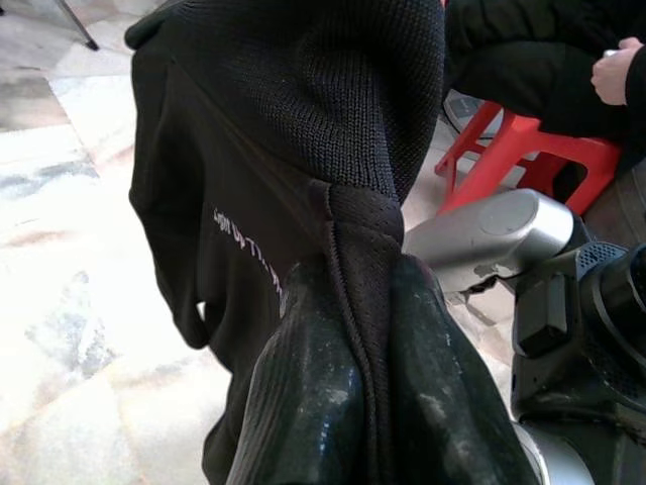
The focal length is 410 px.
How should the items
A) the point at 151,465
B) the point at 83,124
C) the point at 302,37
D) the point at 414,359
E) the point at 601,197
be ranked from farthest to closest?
1. the point at 83,124
2. the point at 601,197
3. the point at 151,465
4. the point at 302,37
5. the point at 414,359

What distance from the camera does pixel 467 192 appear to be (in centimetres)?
110.1

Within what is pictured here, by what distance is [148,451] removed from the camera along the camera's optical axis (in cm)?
78.2

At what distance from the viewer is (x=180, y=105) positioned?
195mm

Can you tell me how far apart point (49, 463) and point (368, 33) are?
0.96 m

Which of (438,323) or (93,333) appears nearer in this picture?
(438,323)

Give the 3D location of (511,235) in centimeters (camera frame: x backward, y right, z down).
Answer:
(-32.1, 14.4, -0.5)

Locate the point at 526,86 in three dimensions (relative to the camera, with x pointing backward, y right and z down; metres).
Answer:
(-0.859, 0.417, -0.329)

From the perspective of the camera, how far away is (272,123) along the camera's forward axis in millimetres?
98

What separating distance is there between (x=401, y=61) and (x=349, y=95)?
1.3cm

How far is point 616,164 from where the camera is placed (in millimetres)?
914

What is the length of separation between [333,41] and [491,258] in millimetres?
296

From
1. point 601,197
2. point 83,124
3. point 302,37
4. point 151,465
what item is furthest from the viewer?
point 83,124

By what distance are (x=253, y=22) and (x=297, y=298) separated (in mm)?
77

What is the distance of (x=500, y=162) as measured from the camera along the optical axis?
984 millimetres

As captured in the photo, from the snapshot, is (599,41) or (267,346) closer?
(267,346)

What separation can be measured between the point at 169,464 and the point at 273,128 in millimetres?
864

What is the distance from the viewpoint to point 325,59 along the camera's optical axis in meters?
0.09

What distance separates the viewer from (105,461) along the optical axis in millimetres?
762

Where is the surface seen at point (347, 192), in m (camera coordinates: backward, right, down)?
(-0.080, 0.004, -0.010)

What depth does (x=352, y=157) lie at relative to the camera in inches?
3.32

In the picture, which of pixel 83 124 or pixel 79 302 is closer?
pixel 79 302

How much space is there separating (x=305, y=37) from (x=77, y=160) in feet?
4.14
